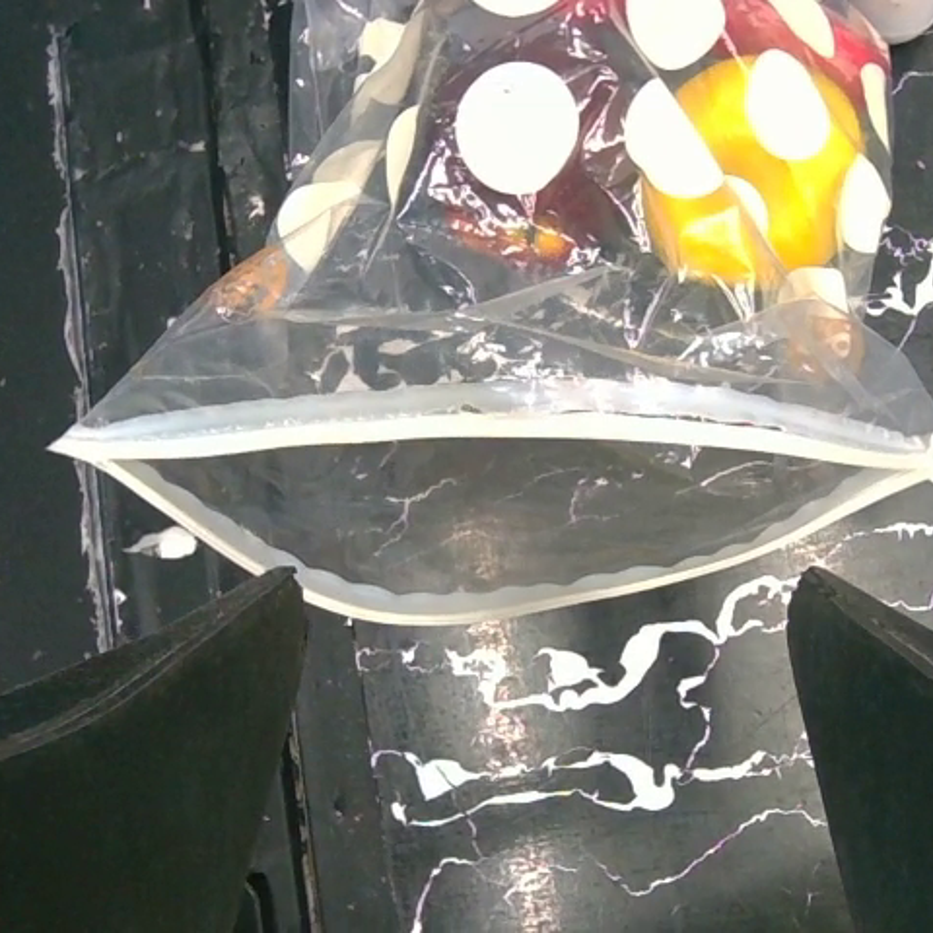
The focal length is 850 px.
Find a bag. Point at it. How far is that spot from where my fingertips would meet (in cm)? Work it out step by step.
Where the fingertips would meet: at (544, 583), depth ~ 14.9 cm
Bag: at (533, 389), depth ~ 17.0 cm
Ahead = object depth - fingertip depth = 17.0 - 14.9 = 2.1 cm
Right of the fingertips ~ -0.3 cm
Down from the fingertips ~ -3.6 cm
Distance = sqrt(ahead**2 + right**2 + down**2) = sqrt(2.1**2 + (-0.3)**2 + (-3.6)**2) = 4.2 cm
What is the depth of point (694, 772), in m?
0.298
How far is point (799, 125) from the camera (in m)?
0.225
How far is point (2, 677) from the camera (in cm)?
33.5
